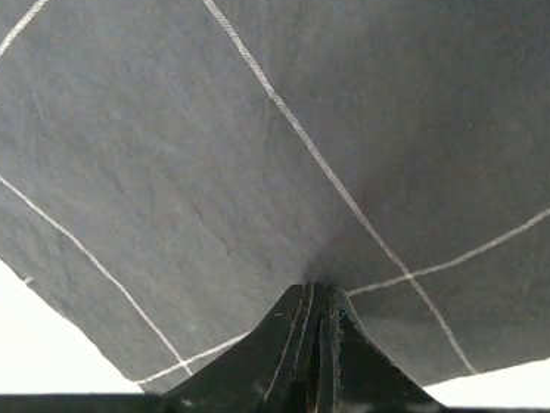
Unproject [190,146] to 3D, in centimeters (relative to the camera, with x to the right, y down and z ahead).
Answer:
(-2.0, -1.4, 14.4)

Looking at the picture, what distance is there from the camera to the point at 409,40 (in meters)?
0.111

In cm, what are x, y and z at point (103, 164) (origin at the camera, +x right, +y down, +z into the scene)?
(-4.4, -1.1, 15.7)

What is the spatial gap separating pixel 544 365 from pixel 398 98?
8.0cm

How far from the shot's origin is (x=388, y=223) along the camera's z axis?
0.131 meters

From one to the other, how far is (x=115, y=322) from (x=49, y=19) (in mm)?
99

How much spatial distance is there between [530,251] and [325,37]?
0.208 feet

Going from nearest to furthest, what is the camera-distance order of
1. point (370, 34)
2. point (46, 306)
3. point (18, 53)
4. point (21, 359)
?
point (370, 34), point (18, 53), point (46, 306), point (21, 359)

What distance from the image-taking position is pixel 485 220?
122mm

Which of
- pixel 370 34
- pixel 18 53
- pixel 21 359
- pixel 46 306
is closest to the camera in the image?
pixel 370 34

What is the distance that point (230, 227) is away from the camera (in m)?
0.154

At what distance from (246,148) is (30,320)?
11.9cm

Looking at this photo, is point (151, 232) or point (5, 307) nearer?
point (151, 232)

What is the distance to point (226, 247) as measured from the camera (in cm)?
15.8

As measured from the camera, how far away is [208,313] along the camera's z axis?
177 millimetres

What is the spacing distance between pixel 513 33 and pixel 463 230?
0.142ft

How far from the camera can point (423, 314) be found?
0.144 m

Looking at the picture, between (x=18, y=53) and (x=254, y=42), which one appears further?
(x=18, y=53)

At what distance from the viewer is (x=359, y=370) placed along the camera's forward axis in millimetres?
86

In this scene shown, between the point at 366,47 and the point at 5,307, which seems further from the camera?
the point at 5,307

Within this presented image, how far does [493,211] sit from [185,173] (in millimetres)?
75

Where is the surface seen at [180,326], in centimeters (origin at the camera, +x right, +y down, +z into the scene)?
(-3.0, 3.8, 18.5)

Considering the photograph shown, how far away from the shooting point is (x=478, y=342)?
144 millimetres
